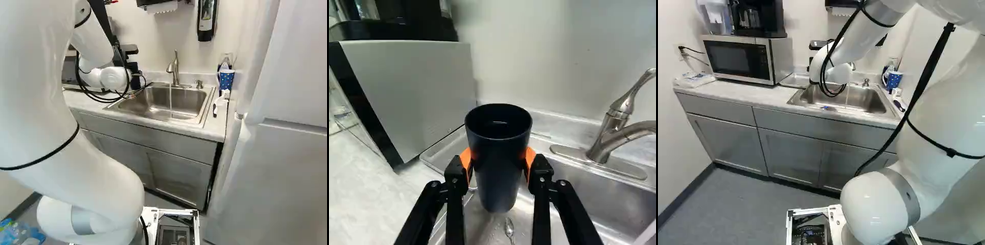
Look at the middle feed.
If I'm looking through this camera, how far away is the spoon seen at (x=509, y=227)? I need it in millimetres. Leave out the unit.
395
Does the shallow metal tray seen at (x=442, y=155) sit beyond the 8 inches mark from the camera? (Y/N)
Y
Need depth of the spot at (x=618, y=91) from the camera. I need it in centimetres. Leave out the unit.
36.0
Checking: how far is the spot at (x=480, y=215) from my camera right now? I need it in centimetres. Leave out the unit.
31.7
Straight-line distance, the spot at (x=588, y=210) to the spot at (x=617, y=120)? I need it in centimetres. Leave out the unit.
31.1
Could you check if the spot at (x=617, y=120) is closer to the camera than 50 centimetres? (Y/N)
Y
